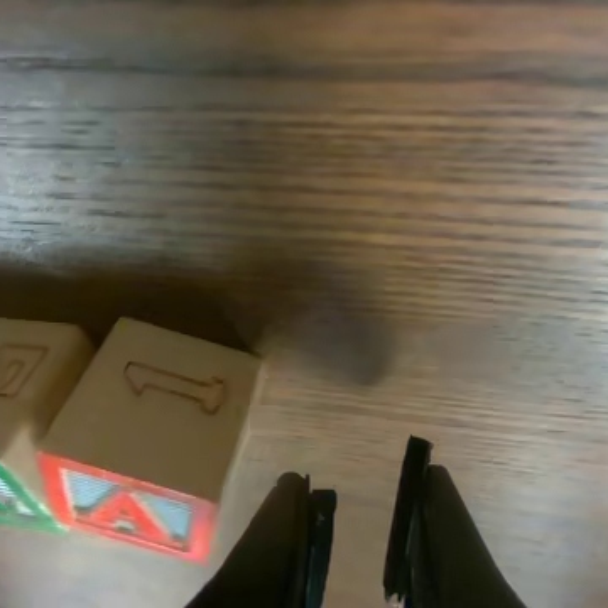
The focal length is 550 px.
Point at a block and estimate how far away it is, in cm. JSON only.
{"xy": [146, 436], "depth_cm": 9.2}
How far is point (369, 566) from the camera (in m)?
0.061
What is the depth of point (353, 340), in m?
0.100
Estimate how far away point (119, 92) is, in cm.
7.4
